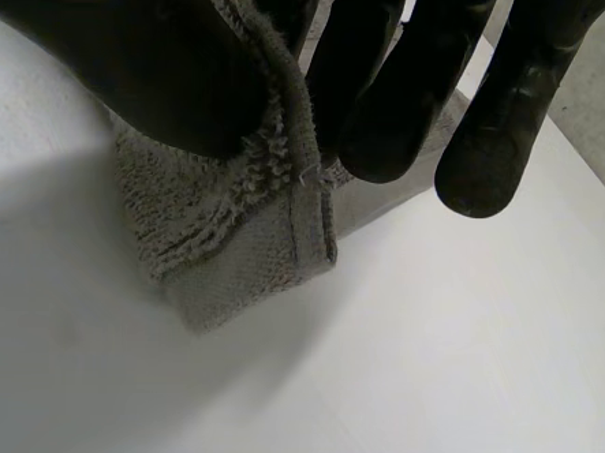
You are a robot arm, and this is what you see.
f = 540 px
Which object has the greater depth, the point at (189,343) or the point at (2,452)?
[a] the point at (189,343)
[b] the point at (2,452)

[a] the point at (189,343)

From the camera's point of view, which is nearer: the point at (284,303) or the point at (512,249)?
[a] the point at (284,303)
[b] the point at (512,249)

[a] the point at (284,303)

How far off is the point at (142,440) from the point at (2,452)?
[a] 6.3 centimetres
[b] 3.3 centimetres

[b] 3.3 centimetres

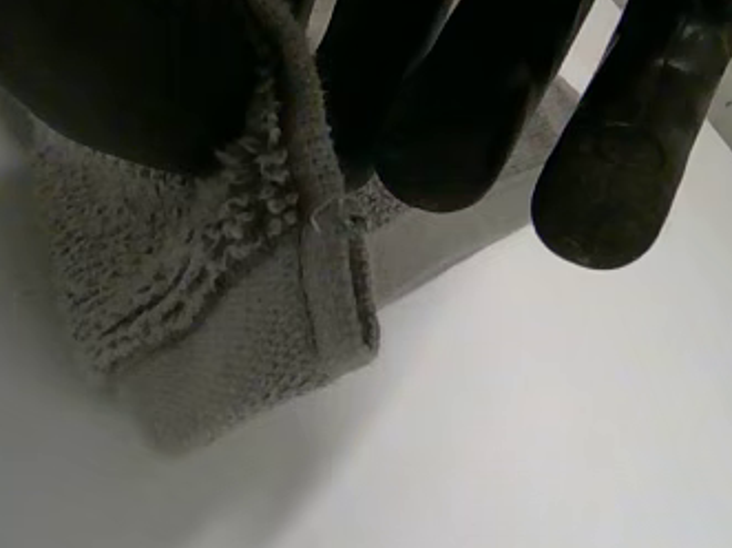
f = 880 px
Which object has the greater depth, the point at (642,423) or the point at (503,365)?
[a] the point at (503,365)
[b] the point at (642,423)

[b] the point at (642,423)

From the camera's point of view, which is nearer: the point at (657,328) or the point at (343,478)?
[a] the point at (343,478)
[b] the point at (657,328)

[a] the point at (343,478)

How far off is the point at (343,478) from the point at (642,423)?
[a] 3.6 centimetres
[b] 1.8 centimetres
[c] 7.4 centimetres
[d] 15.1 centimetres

[d] 15.1 centimetres

